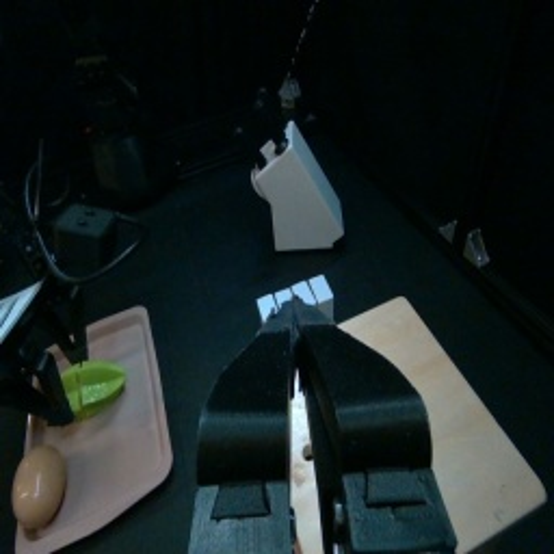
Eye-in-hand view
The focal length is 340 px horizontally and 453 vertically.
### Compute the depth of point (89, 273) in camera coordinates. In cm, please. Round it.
29

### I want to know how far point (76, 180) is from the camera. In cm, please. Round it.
79

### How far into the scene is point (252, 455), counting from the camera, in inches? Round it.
3

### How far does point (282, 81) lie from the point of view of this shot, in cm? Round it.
92

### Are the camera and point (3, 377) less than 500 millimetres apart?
Yep

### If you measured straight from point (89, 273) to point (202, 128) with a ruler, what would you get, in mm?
646

